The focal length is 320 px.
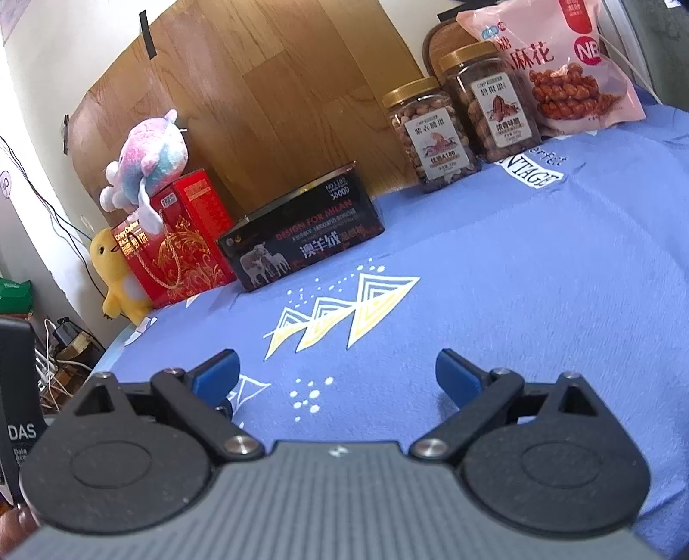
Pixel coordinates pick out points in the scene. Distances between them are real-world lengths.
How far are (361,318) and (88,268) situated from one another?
2.782 ft

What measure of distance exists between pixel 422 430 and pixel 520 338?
0.071 meters

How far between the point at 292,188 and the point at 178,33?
397mm

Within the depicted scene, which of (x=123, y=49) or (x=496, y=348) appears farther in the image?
(x=123, y=49)

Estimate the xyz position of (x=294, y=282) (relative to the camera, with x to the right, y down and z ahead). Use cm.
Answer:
(-4.8, 0.8, 37.4)

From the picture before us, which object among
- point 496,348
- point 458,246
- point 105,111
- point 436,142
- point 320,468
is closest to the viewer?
point 320,468

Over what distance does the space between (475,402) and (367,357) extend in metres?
0.134

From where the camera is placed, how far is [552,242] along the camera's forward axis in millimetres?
192

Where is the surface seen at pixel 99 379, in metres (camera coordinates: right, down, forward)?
(-0.069, 0.031, 0.072)

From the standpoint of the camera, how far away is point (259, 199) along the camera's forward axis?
1.936ft

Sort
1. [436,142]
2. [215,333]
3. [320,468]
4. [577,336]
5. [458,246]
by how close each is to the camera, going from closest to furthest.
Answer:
[320,468] → [577,336] → [458,246] → [215,333] → [436,142]

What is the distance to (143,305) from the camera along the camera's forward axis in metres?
0.589

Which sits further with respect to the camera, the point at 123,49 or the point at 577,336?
the point at 123,49

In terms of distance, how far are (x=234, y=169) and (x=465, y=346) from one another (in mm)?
533

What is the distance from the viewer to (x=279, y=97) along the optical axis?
19.04 inches

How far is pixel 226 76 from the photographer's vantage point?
18.43 inches

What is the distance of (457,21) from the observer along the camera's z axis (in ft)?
1.208

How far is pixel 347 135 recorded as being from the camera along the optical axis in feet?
1.673

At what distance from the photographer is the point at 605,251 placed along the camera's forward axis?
0.500ft

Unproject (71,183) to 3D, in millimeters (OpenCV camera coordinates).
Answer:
(-701, -244, 612)

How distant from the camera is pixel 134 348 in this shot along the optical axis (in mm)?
471

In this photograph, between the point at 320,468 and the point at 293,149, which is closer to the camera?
the point at 320,468

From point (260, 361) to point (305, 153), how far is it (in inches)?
15.65
